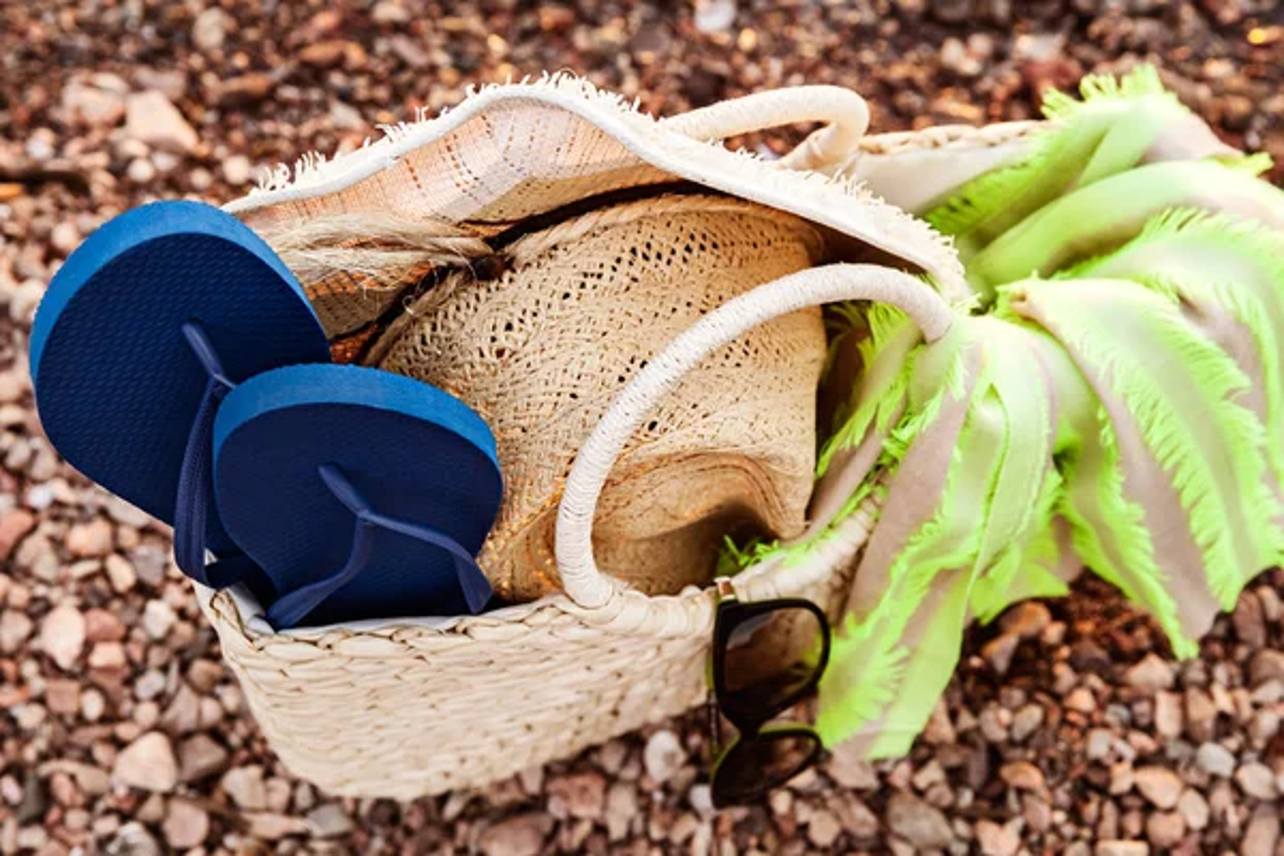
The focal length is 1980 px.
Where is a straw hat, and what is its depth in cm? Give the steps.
Location: (568, 223)
Edge pixels: (279, 172), (812, 377)
Size in the image = √((812 − 279)² + (377 − 172)²) = 571 px
True size ≈ 30.5 cm
Depth = focal length × true size / size in the image = 1980 × 30.5 / 571 = 105.8 cm
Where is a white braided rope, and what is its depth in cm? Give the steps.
Location: (681, 364)
Edge pixels: (557, 518), (878, 266)
Size in the image = √((878 − 557)² + (518 − 266)²) = 408 px
True size ≈ 20.8 cm
Depth = focal length × true size / size in the image = 1980 × 20.8 / 408 = 100.9 cm
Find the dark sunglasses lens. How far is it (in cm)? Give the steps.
Location: (769, 662)
Edge pixels: (728, 715), (809, 610)
Size in the image = √((809 − 728)² + (715 − 610)²) = 133 px
True size ≈ 8.3 cm
Depth = focal length × true size / size in the image = 1980 × 8.3 / 133 = 123.6 cm
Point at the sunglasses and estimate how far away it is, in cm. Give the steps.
Location: (762, 692)
Edge pixels: (750, 801), (775, 600)
Size in the image = √((775 − 750)² + (801 − 600)²) = 203 px
True size ≈ 12.7 cm
Depth = focal length × true size / size in the image = 1980 × 12.7 / 203 = 123.9 cm
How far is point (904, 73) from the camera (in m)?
1.602
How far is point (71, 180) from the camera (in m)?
1.536
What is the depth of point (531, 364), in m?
1.044
